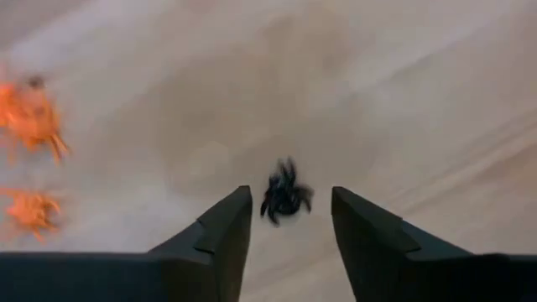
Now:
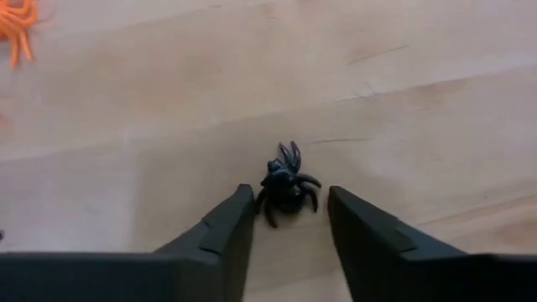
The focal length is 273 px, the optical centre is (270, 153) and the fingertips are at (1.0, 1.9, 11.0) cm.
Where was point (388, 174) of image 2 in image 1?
[375, 161]
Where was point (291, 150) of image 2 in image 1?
[288, 163]
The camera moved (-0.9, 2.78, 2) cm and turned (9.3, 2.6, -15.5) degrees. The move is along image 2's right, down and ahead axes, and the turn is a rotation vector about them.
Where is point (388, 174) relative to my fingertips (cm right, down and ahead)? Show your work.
Match in image 1: (375, 161)
Lens distortion: small
With the camera's turn undone = (375, 161) rotated by (-9.3, -2.6, 15.5) degrees = (352, 232)
Shift in y = 232 − 174 = 58 px
Pixels from centre = 232 − 153 = 79 px
Depth = (focal length × move down − pixels from centre × move ahead) / shift = (273 × 2.78 − 79 × 2) / 58 = (758.94 − 158) / 58 = 600.94 / 58 = 10.4 cm
Right of the camera = (x − centre x) × depth / focal length = (388 − 270) × 10.4 / 273 = 4.5 cm
Down from the camera = (y − centre y) × depth / focal length = (174 − 153) × 10.4 / 273 = 0.8 cm
Offset = (right, down, depth) − fingertips = (4.5, 0.8, 10.4) − (1.0, 1.9, 11.0) = (3.5, -1.1, -0.6) cm
Between the fingers? maybe
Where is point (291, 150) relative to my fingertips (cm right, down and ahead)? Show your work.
Match in image 1: (288, 163)
Lens distortion: small
With the camera's turn undone = (288, 163) rotated by (-9.3, -2.6, 15.5) degrees = (267, 210)
Shift in y = 210 − 150 = 60 px
Pixels from centre = 210 − 153 = 57 px
Depth = (focal length × move down − pixels from centre × move ahead) / shift = (273 × 2.78 − 57 × 2) / 60 = (758.94 − 114) / 60 = 644.94 / 60 = 10.7 cm
Right of the camera = (x − centre x) × depth / focal length = (291 − 270) × 10.7 / 273 = 0.8 cm
Down from the camera = (y − centre y) × depth / focal length = (150 − 153) × 10.7 / 273 = -0.1 cm
Offset = (right, down, depth) − fingertips = (0.8, -0.1, 10.7) − (1.0, 1.9, 11.0) = (-0.2, -2.0, -0.3) cm
Between the fingers? no
